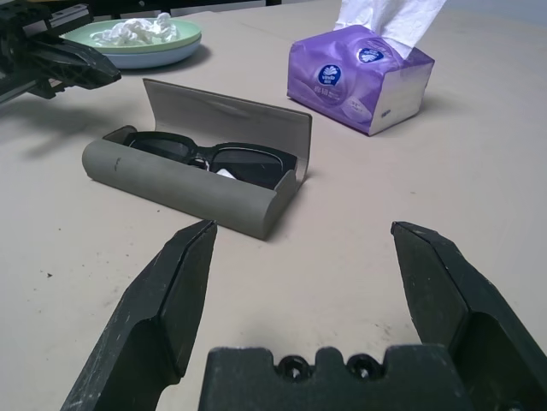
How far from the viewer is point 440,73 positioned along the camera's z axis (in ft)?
1.638

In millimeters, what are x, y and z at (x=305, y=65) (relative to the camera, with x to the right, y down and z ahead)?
(37, -145, 350)

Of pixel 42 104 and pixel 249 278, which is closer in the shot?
pixel 249 278

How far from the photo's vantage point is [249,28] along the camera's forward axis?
0.664m

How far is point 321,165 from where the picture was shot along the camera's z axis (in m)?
0.284

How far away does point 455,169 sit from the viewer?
291mm

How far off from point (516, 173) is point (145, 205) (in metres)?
0.305

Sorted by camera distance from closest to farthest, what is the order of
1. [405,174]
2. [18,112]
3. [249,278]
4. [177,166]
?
1. [249,278]
2. [177,166]
3. [405,174]
4. [18,112]

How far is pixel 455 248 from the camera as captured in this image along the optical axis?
0.324 feet

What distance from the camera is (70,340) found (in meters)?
0.154

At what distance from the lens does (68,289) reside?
175 millimetres

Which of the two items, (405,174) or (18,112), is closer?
(405,174)

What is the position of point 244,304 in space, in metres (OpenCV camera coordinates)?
(-0.013, 0.051, 0.175)

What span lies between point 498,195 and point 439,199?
2.05 inches

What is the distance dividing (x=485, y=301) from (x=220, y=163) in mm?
190

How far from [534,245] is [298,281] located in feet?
0.530

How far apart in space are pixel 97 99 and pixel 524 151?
17.21 inches

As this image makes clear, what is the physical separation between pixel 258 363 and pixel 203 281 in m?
0.053

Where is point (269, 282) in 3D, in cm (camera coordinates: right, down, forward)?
(0.0, 4.2, 18.7)

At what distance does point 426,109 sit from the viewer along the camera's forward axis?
39.1 centimetres

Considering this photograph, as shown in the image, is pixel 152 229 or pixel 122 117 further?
pixel 122 117

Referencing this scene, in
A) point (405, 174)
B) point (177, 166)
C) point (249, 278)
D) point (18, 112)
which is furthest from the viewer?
point (18, 112)

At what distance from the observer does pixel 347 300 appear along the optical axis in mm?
180
